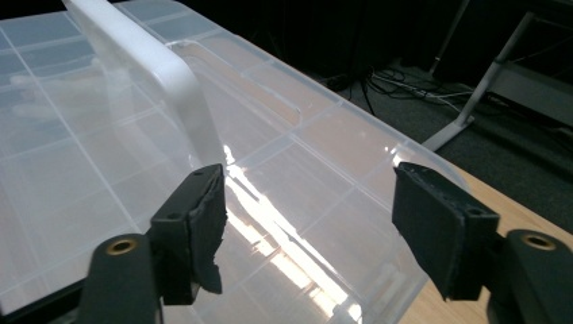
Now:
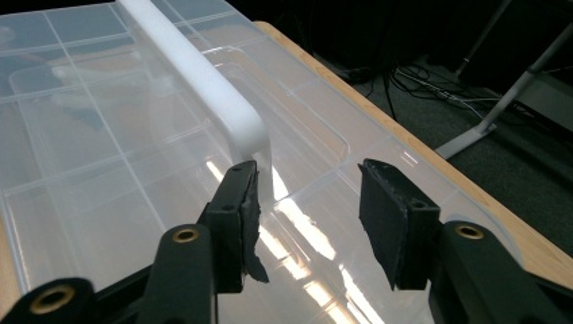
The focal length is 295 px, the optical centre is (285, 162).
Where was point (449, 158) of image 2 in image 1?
[435, 153]
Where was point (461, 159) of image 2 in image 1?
[445, 153]
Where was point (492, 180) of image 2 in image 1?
[477, 169]
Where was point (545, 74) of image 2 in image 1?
[511, 64]
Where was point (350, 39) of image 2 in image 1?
[324, 49]
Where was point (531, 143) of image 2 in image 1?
[510, 131]
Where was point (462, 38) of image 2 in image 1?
[431, 38]
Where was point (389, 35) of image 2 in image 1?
[361, 42]
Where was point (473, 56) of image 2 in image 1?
[443, 54]
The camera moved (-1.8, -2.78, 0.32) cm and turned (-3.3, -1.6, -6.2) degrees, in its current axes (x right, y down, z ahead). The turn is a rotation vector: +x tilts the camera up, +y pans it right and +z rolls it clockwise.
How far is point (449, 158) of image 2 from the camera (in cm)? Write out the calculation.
Match in image 1: (435, 153)
Lens distortion: small
With the camera's turn undone = (435, 153) rotated by (3.3, 1.6, 6.2) degrees = (447, 153)
Parallax in y = 153 - 158 = -5 px, too small to triangulate
Depth by eye ≈ 137.6 cm
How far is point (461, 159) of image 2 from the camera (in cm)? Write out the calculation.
Match in image 1: (445, 153)
Lens distortion: small
With the camera's turn undone = (445, 153) rotated by (3.3, 1.6, 6.2) degrees = (457, 154)
Parallax in y = 154 - 159 = -5 px, too small to triangulate
Depth by eye ≈ 139.5 cm
